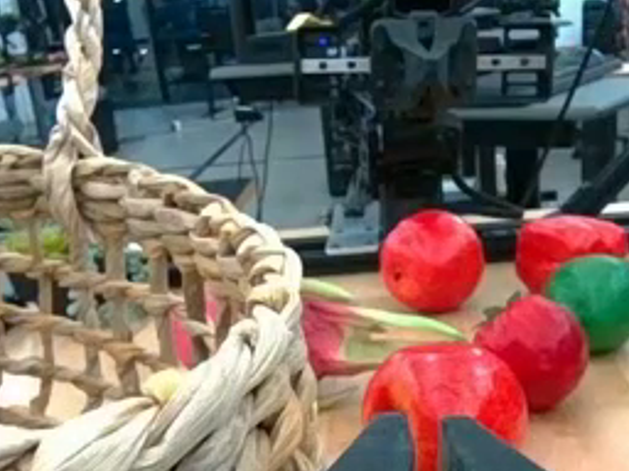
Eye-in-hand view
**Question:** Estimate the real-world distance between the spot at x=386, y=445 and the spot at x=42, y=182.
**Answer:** 20 centimetres.

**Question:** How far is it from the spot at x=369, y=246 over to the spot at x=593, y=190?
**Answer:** 21 centimetres.

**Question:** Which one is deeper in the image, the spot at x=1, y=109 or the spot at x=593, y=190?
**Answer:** The spot at x=1, y=109.

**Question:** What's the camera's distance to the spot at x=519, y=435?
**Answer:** 38 centimetres.

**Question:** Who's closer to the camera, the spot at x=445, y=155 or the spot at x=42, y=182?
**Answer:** The spot at x=42, y=182.

